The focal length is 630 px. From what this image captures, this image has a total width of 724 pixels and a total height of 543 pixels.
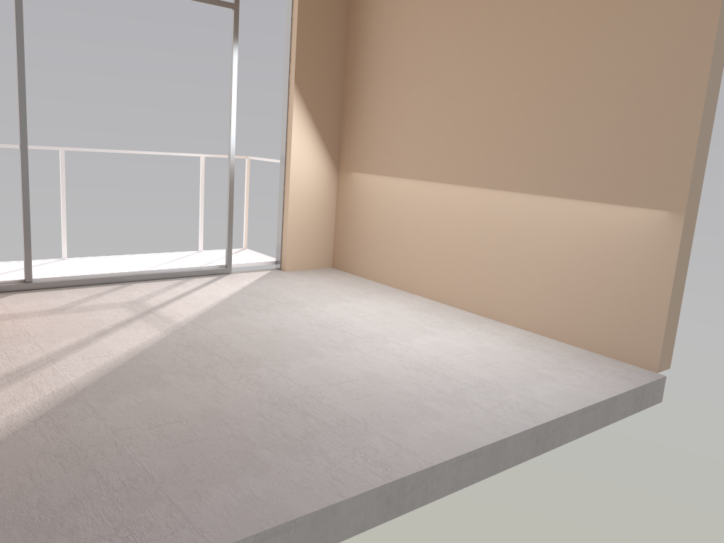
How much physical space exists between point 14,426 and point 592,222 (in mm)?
3596

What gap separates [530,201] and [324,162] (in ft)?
7.81

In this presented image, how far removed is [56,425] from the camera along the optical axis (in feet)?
9.03

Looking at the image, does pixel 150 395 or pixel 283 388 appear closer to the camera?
pixel 150 395

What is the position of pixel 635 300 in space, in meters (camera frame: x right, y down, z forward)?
(1.78, 0.19, 4.09)

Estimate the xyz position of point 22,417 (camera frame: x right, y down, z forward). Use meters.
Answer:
(-1.52, 0.65, 2.80)

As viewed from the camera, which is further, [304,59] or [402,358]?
[304,59]

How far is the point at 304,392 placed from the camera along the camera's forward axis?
3.31m

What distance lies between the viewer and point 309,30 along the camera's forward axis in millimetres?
5887

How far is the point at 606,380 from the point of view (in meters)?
3.82

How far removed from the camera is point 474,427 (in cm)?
303

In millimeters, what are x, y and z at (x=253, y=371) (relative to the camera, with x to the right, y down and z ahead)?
(-613, 566, 3544)

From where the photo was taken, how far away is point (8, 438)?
8.57 feet

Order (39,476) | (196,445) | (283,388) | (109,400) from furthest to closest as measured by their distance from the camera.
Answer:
(283,388), (109,400), (196,445), (39,476)

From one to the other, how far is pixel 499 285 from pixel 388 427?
228 cm

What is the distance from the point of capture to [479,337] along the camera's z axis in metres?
4.50

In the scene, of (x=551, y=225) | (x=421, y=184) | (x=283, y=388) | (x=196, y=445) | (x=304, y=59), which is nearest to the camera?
(x=196, y=445)

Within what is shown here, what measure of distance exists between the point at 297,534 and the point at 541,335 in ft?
9.65

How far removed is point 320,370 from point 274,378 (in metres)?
0.30

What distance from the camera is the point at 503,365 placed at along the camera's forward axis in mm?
3939

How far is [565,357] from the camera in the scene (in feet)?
13.8

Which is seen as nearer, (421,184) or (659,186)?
(659,186)

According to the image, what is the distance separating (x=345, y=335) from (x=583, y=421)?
1.65 m
